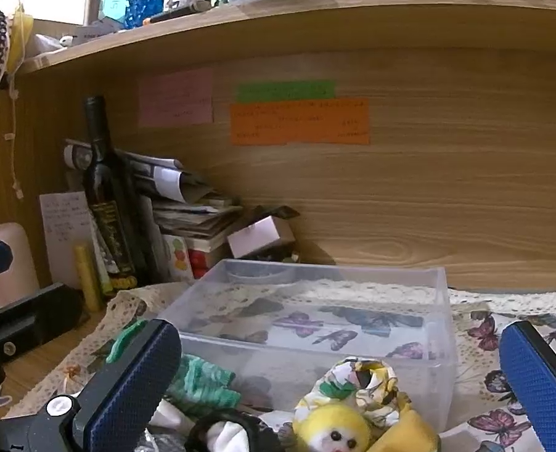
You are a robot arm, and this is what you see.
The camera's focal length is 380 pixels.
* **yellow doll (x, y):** (333, 434)
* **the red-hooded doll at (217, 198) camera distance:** not in frame
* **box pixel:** (323, 322)
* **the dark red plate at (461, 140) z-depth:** no dark red plate in this image
